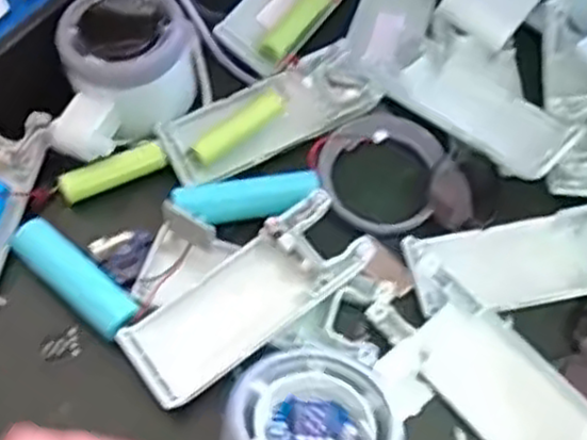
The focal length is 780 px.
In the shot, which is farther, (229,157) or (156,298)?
(229,157)

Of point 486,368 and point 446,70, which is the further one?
point 446,70

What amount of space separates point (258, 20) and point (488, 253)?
17.0cm

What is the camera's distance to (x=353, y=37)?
1.350ft

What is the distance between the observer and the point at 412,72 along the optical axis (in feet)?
1.261

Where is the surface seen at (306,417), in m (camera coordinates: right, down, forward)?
(0.004, 0.066, 0.262)

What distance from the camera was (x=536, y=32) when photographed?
0.397 meters

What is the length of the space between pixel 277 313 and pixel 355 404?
0.225 ft

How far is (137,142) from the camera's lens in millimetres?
368

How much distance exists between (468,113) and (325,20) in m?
0.099

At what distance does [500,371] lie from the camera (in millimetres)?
313

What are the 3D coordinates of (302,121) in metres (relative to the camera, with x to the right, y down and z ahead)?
(0.004, -0.048, 0.385)

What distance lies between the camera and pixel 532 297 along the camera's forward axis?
1.098 ft

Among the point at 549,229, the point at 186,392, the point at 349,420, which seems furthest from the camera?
the point at 549,229

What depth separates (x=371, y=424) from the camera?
263mm

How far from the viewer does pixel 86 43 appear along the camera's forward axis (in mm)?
354

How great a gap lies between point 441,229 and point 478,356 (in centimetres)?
6.3

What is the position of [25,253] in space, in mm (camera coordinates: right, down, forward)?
(-117, 14, 342)

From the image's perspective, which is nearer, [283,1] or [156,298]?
[156,298]

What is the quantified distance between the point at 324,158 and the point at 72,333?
137 millimetres

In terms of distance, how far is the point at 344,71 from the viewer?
1.286 ft

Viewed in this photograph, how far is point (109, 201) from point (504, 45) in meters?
0.213

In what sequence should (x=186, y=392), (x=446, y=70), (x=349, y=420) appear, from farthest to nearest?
(x=446, y=70) → (x=186, y=392) → (x=349, y=420)
